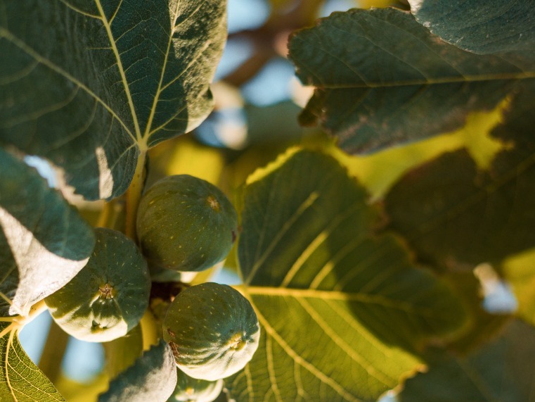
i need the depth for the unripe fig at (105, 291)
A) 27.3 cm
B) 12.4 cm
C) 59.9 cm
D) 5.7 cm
A
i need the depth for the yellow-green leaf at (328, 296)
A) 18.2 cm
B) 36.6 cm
B
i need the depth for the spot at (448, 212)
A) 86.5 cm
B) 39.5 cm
B
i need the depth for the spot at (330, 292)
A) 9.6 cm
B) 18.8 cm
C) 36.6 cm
C
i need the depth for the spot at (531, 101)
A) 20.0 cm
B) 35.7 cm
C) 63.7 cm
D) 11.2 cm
B
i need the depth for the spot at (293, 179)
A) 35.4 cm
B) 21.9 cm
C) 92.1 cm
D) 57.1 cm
A
